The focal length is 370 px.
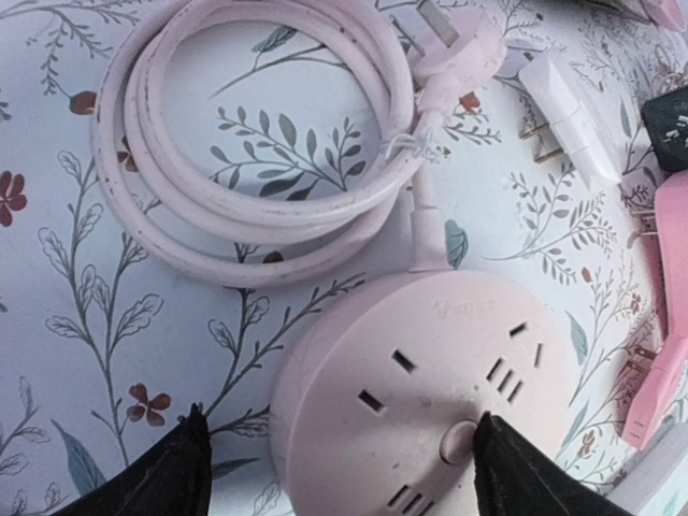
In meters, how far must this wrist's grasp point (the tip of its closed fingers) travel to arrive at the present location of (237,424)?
0.032

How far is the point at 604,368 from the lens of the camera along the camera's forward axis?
157 millimetres

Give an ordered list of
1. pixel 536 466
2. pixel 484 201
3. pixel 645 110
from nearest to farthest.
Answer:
pixel 536 466
pixel 484 201
pixel 645 110

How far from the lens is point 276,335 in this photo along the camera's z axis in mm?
106

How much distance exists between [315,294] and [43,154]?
9.9cm

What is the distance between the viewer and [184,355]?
0.097 meters

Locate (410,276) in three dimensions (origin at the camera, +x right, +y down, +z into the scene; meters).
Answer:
(0.019, 0.006, 0.100)

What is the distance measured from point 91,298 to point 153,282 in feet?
0.066

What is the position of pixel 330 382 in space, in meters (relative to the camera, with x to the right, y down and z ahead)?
(-0.002, 0.029, 0.080)

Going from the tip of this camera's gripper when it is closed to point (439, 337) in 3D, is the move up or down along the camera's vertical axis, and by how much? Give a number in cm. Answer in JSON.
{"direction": "up", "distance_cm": 3.0}

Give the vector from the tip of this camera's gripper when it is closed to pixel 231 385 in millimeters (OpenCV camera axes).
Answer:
(-33, -13, 7)

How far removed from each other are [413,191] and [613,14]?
29.3cm

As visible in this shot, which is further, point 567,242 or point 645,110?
point 645,110

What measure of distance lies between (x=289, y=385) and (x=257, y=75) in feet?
0.319

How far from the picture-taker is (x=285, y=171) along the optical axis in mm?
111

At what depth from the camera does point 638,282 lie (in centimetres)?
17.4

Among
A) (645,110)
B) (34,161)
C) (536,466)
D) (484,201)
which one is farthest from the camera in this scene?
(645,110)

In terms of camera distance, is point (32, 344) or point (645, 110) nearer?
point (32, 344)

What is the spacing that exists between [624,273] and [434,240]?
5.49 inches

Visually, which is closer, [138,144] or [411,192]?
[138,144]

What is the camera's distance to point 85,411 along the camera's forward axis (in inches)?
3.35

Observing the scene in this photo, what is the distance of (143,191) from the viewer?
9.7 cm

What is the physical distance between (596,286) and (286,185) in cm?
16.0

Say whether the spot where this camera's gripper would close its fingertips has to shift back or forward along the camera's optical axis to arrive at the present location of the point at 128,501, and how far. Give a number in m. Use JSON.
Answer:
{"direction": "back", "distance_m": 0.042}

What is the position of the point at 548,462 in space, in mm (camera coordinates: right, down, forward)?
(46, 47, 64)

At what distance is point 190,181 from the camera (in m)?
0.095

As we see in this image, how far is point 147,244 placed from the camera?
0.315ft
